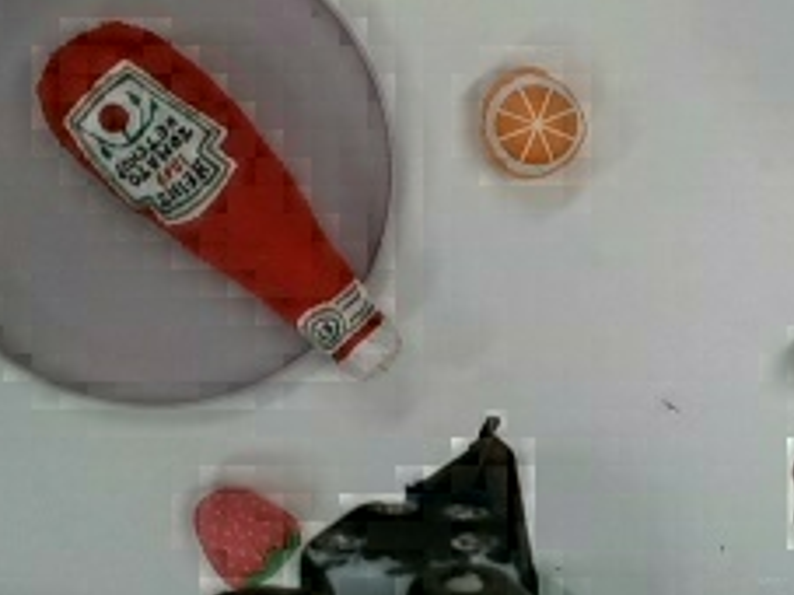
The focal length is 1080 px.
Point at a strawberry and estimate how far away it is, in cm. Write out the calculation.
Pixel: (246, 537)
Edges: (205, 494), (279, 568)
Size in the image = sqrt((279 - 205)^2 + (568 - 494)^2) = 105 px
True size ≈ 5.3 cm
Distance from the camera = focal length * true size / size in the image = 1080 * 5.3 / 105 = 54.5 cm
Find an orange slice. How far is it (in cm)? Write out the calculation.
Pixel: (533, 124)
Edges: (533, 68), (533, 176)
Size in the image = 176 - 68 = 108 px
True size ≈ 5.5 cm
Distance from the camera = focal length * true size / size in the image = 1080 * 5.5 / 108 = 55.0 cm
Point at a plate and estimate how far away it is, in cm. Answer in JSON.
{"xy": [12, 299], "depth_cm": 54.0}
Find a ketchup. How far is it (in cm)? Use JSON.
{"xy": [211, 197], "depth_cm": 49.5}
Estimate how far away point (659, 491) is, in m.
0.562
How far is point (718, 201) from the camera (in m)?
0.561
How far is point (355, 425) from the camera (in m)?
0.557
